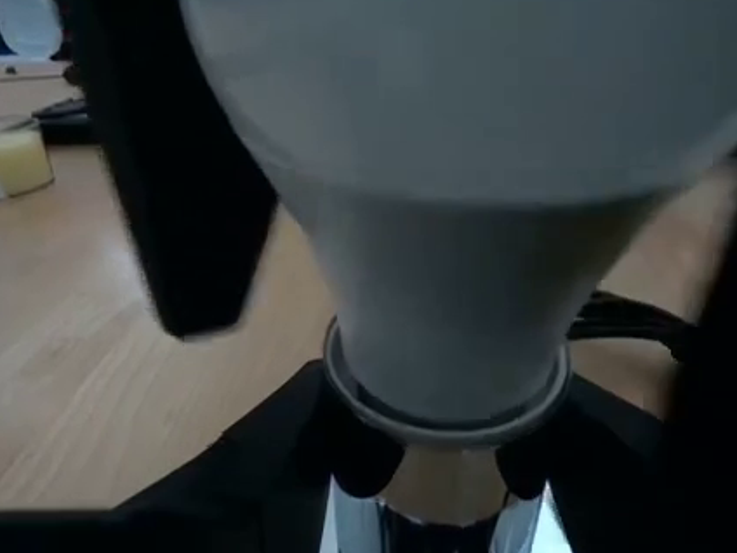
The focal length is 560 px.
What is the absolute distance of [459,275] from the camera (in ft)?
0.202

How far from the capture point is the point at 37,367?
0.222 meters

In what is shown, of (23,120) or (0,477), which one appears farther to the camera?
(23,120)

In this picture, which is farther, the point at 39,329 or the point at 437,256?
the point at 39,329

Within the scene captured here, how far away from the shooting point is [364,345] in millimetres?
79

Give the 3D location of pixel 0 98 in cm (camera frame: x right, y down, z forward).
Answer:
(-40.0, -19.4, 62.4)

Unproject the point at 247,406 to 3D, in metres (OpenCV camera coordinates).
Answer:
(-0.043, 0.046, 0.202)

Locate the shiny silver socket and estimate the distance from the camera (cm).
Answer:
[424,531], 8.8 cm

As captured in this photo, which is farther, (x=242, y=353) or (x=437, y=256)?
(x=242, y=353)

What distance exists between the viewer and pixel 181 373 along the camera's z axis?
0.218m

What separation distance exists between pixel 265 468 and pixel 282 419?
0.046 feet

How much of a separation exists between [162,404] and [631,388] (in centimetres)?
17.5

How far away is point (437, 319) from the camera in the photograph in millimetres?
68

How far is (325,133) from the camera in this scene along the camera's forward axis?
57 mm

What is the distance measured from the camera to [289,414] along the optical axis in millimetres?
82

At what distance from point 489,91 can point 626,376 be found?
19.5 cm

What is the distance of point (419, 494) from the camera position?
85 mm
